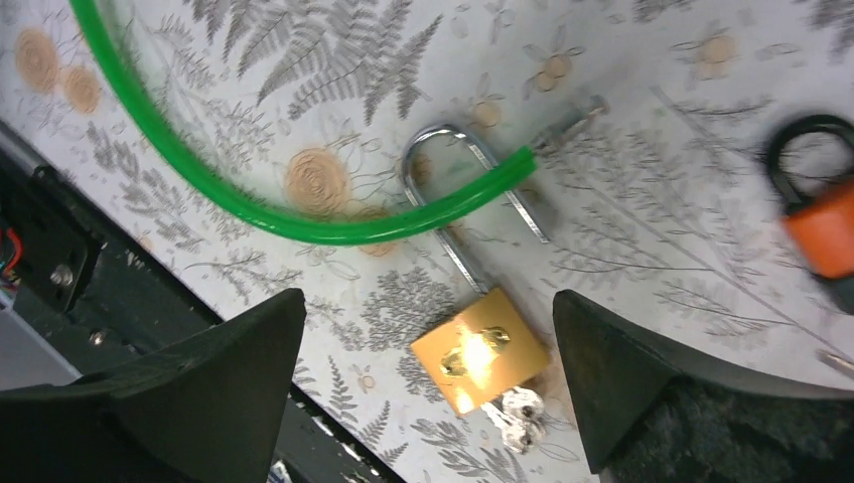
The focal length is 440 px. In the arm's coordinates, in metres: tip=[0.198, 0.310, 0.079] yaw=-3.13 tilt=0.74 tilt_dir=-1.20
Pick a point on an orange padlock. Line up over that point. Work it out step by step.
Orange padlock: at (817, 215)
Where the gripper would land: (476, 255)
Gap right in the picture: about 0.131 m
Gap up in the picture: about 0.025 m
Picture right, in the arm's axes = (cos(yaw), sin(yaw)) = (cos(-3.13), sin(-3.13)) = (-1.000, -0.012)
Picture up, in the arm's axes = (-sin(yaw), cos(yaw)) = (0.012, -1.000)
Move = gap right * picture right + gap up * picture up = 0.131 * (-1.000, -0.012) + 0.025 * (0.012, -1.000) = (-0.131, -0.027) m
Goal = tip + move = (0.198, 0.310) + (-0.131, -0.027) = (0.067, 0.283) m
Length of the move = sqrt((-0.131)^2 + (-0.027)^2) = 0.134 m
Lined up already (within 0.02 m)? 0.134 >= 0.02, so no
